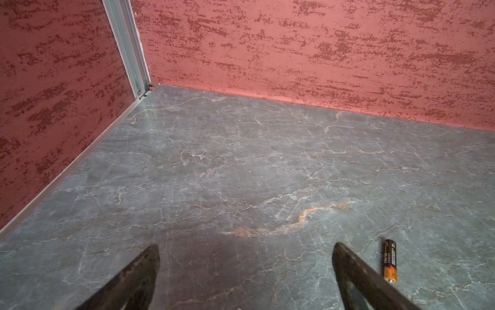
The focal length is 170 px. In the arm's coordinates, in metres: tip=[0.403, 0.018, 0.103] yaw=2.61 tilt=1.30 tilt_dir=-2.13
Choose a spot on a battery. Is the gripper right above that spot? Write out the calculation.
Battery: at (389, 243)
Where the gripper would land: (234, 297)
Error right in the picture: about 0.172 m
Error up in the picture: about 0.044 m
Picture right, in the arm's axes = (cos(yaw), sin(yaw)) = (cos(2.61), sin(2.61)) = (-0.862, 0.507)
Picture up, in the arm's axes = (-sin(yaw), cos(yaw)) = (-0.507, -0.862)
Move = error right * picture right + error up * picture up = 0.172 * (-0.862, 0.507) + 0.044 * (-0.507, -0.862) = (-0.171, 0.049) m
New position = tip + move = (0.403, 0.018) + (-0.171, 0.049) = (0.232, 0.067) m
Length of the move = sqrt((-0.171)^2 + 0.049^2) = 0.178 m
Lined up (within 0.02 m)? 0.178 >= 0.02, so no
